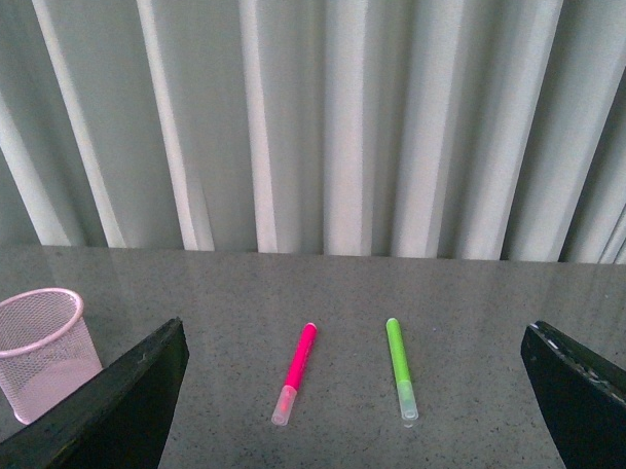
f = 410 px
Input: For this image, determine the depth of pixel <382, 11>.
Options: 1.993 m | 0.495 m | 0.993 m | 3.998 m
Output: 0.495 m
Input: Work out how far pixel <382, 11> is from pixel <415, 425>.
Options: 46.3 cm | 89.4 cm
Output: 46.3 cm
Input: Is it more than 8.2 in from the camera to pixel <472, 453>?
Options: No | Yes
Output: Yes
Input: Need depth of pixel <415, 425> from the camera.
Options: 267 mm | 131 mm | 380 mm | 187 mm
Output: 380 mm
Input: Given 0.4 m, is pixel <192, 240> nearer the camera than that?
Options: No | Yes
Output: No
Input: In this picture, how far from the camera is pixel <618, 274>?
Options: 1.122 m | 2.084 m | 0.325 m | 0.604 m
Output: 0.604 m
